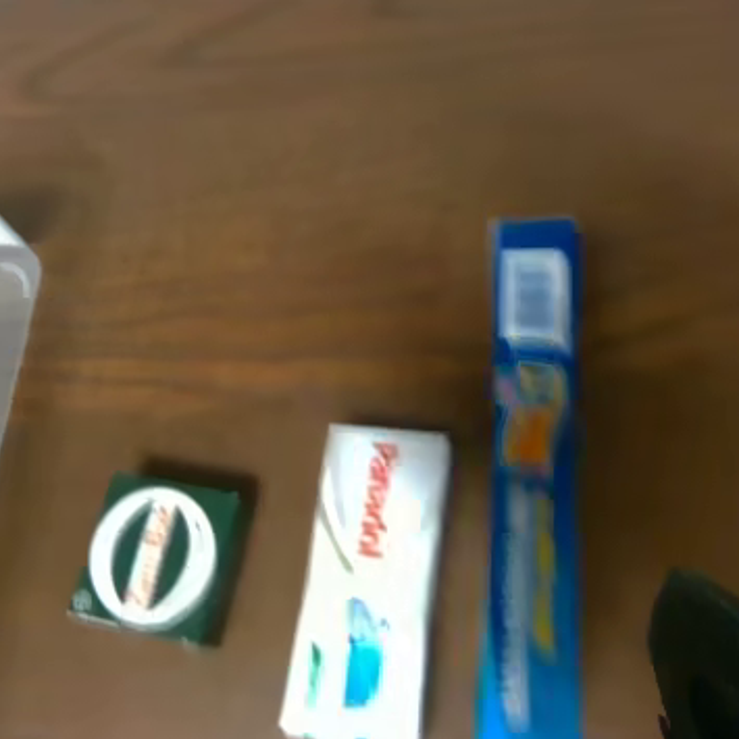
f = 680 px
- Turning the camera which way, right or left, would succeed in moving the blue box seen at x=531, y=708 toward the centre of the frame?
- right
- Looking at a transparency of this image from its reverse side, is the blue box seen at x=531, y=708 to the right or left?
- left
